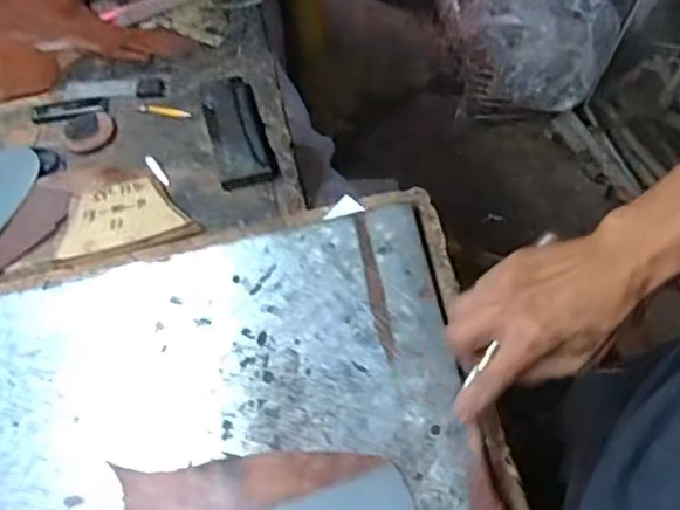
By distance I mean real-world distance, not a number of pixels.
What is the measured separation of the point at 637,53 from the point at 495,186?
483 millimetres

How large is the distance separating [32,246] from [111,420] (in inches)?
8.57

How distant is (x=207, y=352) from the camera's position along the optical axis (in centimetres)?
55.0

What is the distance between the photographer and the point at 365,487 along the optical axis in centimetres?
47.9

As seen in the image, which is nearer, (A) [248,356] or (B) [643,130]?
(A) [248,356]

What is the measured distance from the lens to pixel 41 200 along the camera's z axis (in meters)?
0.673

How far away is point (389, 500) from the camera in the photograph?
0.473 m

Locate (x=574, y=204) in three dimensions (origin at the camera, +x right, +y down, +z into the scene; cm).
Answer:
(61.0, -13.2, 175.6)

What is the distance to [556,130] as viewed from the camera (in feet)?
5.795

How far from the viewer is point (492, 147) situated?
1.846m

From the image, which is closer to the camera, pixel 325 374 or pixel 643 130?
pixel 325 374

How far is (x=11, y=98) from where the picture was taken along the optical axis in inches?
30.66

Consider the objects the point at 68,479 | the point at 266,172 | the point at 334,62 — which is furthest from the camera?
the point at 334,62

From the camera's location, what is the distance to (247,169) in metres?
0.663

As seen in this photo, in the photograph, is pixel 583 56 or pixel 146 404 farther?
pixel 583 56

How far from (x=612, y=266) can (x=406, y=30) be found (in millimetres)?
1785

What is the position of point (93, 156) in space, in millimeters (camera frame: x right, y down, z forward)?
(-258, -103, 710)

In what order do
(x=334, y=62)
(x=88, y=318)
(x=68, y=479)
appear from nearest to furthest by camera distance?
(x=68, y=479)
(x=88, y=318)
(x=334, y=62)

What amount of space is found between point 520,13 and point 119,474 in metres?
1.490

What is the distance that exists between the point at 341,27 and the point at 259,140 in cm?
139.1

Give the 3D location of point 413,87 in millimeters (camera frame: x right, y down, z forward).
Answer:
(211, -480, 1947)

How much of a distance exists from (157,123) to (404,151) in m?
1.217

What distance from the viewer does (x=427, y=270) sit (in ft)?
1.833
